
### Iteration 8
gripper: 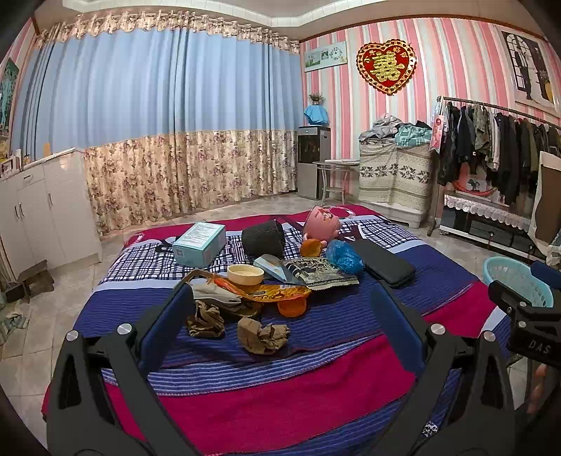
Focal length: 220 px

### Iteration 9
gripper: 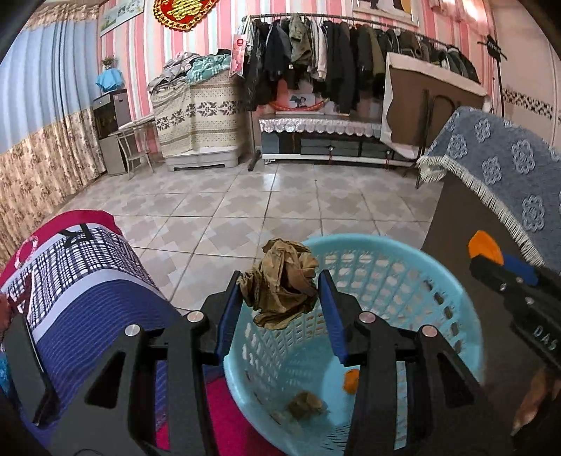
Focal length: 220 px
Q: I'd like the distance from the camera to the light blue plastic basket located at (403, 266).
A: About 23.5cm.
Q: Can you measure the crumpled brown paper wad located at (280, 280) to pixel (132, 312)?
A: About 16.9cm.
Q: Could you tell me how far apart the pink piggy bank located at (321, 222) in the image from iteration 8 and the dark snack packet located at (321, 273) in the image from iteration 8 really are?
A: About 15.3cm.
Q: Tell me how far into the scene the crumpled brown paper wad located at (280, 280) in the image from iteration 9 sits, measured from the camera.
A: About 11.0cm.
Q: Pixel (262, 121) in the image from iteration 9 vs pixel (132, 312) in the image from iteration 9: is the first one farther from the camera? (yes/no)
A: Yes.
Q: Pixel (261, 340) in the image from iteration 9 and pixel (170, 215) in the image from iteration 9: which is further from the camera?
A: Pixel (170, 215) in the image from iteration 9.
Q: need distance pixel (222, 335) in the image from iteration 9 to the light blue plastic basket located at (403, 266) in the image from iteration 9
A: About 24.1cm.
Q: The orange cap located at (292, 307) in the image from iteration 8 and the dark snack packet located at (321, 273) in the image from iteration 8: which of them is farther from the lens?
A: The dark snack packet.
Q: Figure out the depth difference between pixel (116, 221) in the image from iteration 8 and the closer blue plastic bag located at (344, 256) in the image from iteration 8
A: About 144.7cm.
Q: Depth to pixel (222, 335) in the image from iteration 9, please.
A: About 6.7cm.
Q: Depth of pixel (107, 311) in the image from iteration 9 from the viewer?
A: About 15.3cm.
